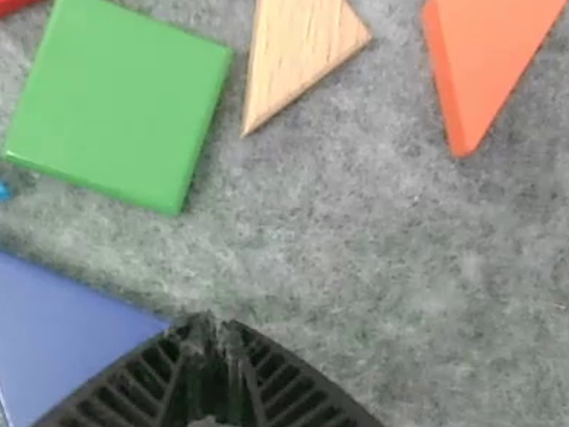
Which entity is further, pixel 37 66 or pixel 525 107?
pixel 525 107

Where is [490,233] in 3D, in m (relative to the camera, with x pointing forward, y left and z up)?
(0.150, -0.046, -0.004)

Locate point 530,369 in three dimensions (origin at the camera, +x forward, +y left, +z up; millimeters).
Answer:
(148, -53, -34)

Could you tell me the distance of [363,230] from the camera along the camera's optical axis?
14.5 cm

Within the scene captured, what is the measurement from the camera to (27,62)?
0.13 metres

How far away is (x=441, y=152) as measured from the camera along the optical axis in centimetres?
15.1

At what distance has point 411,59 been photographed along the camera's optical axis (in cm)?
15.2

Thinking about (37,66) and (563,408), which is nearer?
(37,66)

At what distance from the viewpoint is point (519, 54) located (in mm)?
147

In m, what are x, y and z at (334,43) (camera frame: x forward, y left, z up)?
(0.138, -0.010, 0.035)

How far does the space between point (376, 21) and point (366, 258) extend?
0.175ft

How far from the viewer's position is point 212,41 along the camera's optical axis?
131 millimetres

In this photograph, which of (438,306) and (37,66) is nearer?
(37,66)

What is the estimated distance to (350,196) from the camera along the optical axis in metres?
0.14

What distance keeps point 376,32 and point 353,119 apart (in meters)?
0.02

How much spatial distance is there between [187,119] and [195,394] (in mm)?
52

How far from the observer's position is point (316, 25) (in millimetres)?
137

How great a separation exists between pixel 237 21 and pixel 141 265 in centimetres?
5.6

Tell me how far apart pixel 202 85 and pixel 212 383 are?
5.7 centimetres

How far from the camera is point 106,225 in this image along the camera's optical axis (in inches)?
5.26

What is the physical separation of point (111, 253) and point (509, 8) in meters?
0.10
